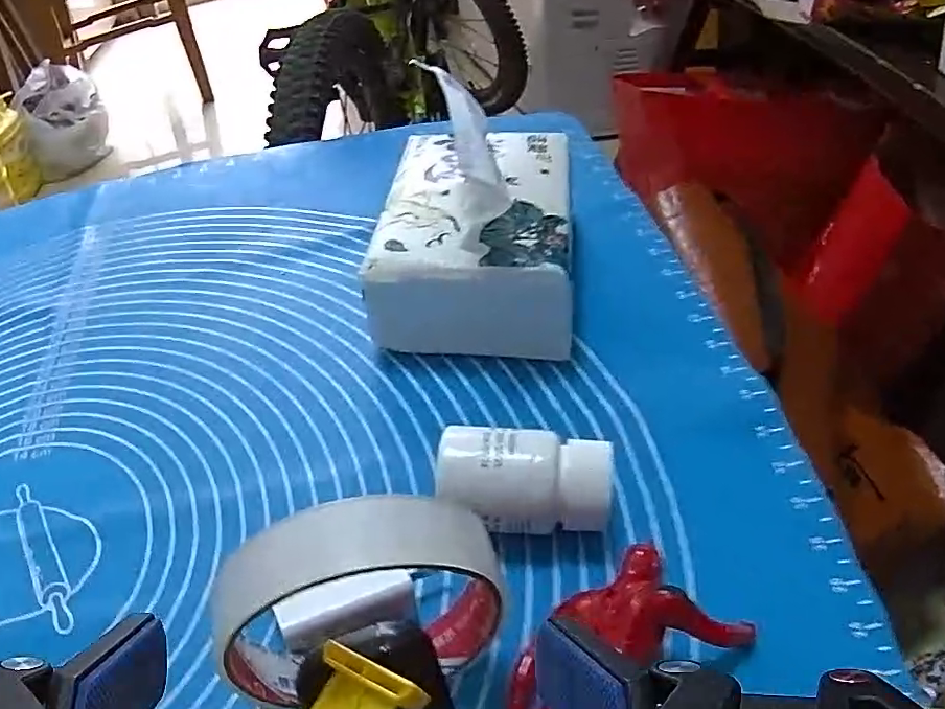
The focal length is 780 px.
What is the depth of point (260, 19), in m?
2.258
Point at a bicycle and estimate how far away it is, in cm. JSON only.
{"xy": [410, 0], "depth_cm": 84.0}
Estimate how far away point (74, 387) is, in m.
0.379
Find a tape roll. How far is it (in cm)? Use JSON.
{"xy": [341, 538], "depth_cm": 19.2}
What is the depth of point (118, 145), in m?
1.688
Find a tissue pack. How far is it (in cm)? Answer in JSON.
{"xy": [462, 273], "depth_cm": 31.9}
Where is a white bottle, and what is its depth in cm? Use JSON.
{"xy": [532, 481], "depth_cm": 26.4}
